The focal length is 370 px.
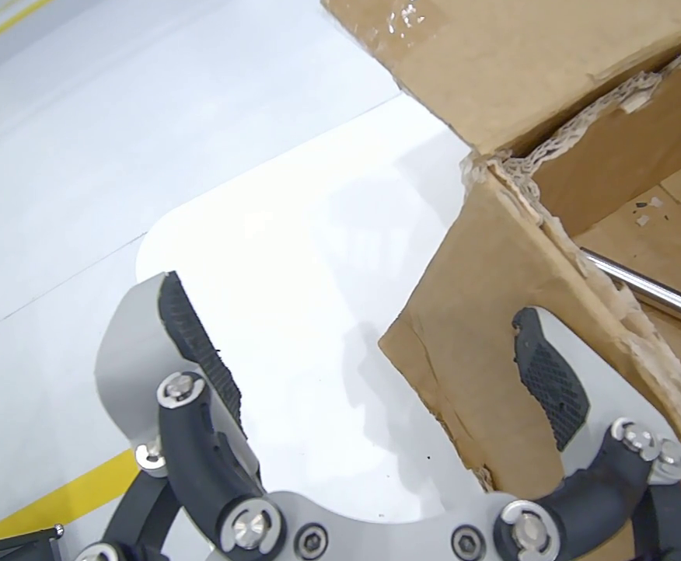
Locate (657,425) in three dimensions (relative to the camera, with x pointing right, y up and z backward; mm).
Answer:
(72, -33, -75)

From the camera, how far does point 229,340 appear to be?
29.0 cm

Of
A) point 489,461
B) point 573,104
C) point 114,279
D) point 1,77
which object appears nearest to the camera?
point 573,104

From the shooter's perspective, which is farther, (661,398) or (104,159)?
(104,159)

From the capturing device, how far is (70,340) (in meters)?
1.142

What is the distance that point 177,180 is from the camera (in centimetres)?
125.7

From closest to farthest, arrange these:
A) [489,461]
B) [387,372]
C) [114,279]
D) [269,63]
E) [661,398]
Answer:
[661,398] < [489,461] < [387,372] < [114,279] < [269,63]

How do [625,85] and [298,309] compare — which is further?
[298,309]

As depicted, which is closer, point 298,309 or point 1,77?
point 298,309

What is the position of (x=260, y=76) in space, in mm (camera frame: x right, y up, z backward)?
(-281, 719, -1340)

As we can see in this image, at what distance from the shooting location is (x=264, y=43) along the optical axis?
1401 millimetres

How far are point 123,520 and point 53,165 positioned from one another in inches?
69.46

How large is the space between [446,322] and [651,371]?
89 mm

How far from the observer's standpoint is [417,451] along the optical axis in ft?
0.765

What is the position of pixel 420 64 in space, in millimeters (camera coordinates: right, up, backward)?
(30, 82, -137)

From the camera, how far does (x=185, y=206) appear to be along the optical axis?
34.3cm

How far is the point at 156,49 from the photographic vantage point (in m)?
1.545

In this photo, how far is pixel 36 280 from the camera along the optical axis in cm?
126.3

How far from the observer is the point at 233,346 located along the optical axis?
28.9 centimetres

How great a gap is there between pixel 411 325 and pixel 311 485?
0.129 m

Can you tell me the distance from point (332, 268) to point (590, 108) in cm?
20.2

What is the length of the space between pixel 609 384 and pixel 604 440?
17 millimetres

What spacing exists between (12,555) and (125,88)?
153.2 centimetres
